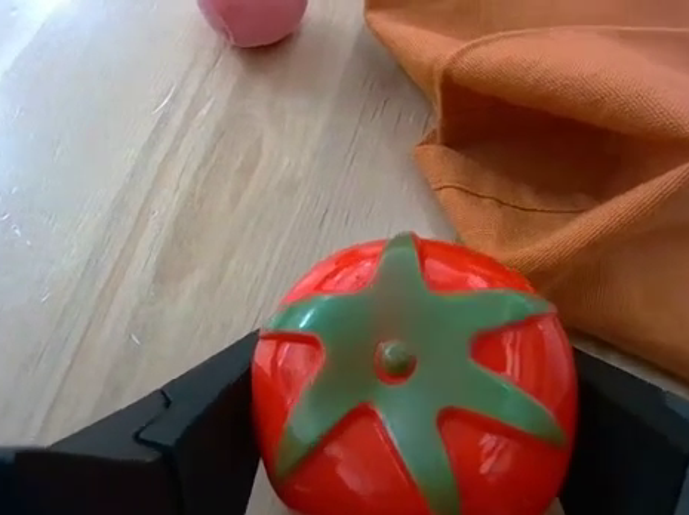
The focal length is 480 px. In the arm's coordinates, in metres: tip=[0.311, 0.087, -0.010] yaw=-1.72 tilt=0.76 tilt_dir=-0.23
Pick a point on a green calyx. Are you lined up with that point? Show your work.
Green calyx: pixel (394, 355)
Where the gripper would land if lowered straight down: (405, 354)
Error right in the image ≈ -0.008 m
Error up in the image ≈ -0.009 m
Image right, in the arm's axes = (cos(yaw), sin(yaw)) = (cos(-1.72), sin(-1.72)) = (-0.149, -0.989)
Image up, in the arm's axes = (-sin(yaw), cos(yaw)) = (0.989, -0.149)
Move = error right * image right + error up * image up = -0.008 * (-0.149, -0.989) + (-0.009) * (0.989, -0.149) = (-0.008, 0.009) m
New position = tip + move = (0.311, 0.087) + (-0.008, 0.009) = (0.303, 0.096) m
Length of the move = sqrt((-0.008)^2 + 0.009^2) = 0.012 m
Lined up (within 0.02 m)? 0.012 < 0.02, so yes
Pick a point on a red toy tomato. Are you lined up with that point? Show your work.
Red toy tomato: pixel (412, 388)
Where the gripper would land if lowered straight down: (405, 354)
Error right in the image ≈ -0.005 m
Error up in the image ≈ -0.014 m
Image right, in the arm's axes = (cos(yaw), sin(yaw)) = (cos(-1.72), sin(-1.72)) = (-0.149, -0.989)
Image up, in the arm's axes = (-sin(yaw), cos(yaw)) = (0.989, -0.149)
Move = error right * image right + error up * image up = -0.005 * (-0.149, -0.989) + (-0.014) * (0.989, -0.149) = (-0.013, 0.007) m
New position = tip + move = (0.311, 0.087) + (-0.013, 0.007) = (0.298, 0.094) m
Length of the move = sqrt((-0.013)^2 + 0.007^2) = 0.015 m
Lined up (within 0.02 m)? 0.015 < 0.02, so yes
